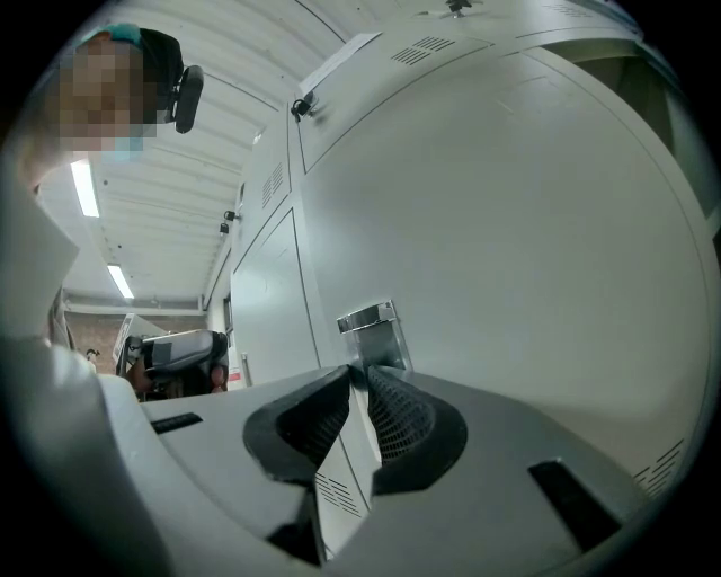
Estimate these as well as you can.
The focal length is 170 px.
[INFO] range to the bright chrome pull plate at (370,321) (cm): 11.3
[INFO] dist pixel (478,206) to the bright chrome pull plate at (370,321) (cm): 9.4
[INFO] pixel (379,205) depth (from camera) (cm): 11.3
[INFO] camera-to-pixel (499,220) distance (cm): 6.8
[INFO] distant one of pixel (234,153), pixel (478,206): pixel (234,153)
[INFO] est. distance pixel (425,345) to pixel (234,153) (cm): 195.9
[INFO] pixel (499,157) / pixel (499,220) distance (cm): 4.0
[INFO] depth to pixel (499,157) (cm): 6.5
